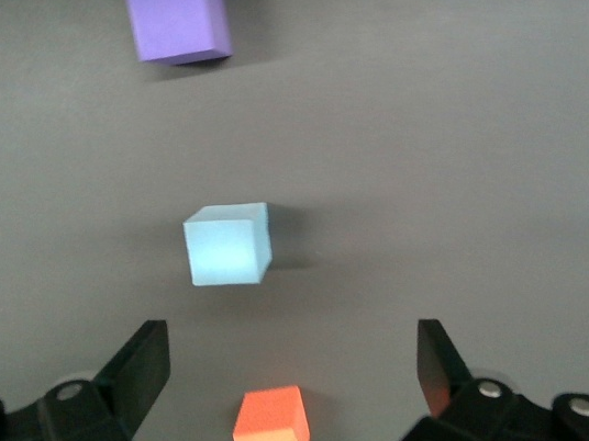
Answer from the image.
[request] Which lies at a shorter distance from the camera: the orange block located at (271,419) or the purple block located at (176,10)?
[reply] the purple block
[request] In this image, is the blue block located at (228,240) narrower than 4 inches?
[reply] yes
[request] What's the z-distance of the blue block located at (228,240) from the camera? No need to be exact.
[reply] about 14 inches
